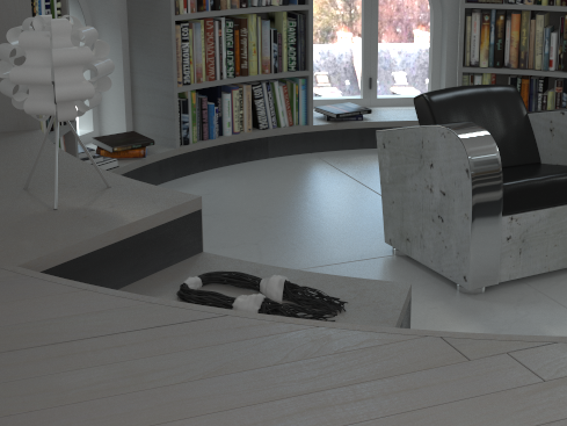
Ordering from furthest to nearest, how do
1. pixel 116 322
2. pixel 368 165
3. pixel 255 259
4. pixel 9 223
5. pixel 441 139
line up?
1. pixel 368 165
2. pixel 255 259
3. pixel 441 139
4. pixel 9 223
5. pixel 116 322

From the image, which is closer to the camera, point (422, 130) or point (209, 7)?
point (422, 130)

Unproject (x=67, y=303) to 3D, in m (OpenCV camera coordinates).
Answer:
(-0.47, 0.20, 2.29)

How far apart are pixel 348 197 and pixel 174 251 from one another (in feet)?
8.19

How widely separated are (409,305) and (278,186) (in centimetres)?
284

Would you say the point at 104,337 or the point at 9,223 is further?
the point at 9,223

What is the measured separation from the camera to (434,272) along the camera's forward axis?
4356 mm

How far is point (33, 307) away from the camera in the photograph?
7.47ft

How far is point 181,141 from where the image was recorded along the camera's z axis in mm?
5794

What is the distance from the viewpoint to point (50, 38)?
302cm

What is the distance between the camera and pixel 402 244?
4472 mm

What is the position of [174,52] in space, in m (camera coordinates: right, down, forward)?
(-0.59, -0.87, 5.57)

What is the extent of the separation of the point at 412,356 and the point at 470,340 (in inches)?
5.7

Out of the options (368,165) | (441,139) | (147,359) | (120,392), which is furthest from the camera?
(368,165)

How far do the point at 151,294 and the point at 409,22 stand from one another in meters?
31.1

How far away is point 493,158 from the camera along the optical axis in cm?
397

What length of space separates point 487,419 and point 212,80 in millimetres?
4285

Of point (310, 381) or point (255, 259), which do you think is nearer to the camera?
point (310, 381)

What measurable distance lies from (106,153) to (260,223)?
1.02 metres

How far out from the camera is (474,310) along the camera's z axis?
396 centimetres

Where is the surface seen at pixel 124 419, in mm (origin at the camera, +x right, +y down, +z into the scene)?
(-271, 353, 1799)

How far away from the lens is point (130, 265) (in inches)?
112

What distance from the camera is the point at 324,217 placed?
5.09 meters
